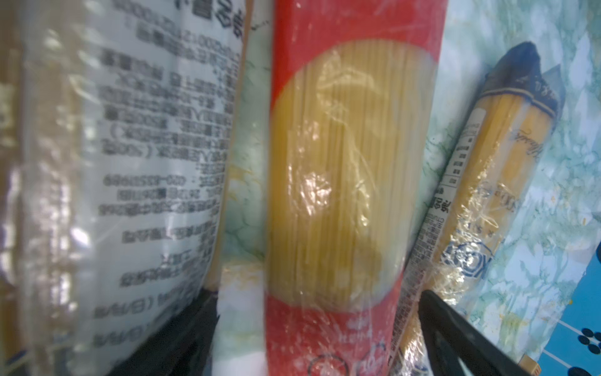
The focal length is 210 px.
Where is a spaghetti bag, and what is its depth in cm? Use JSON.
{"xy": [355, 52], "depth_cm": 7.9}
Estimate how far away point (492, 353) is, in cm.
6.4
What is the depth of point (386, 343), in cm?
11.6
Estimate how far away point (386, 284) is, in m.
0.106
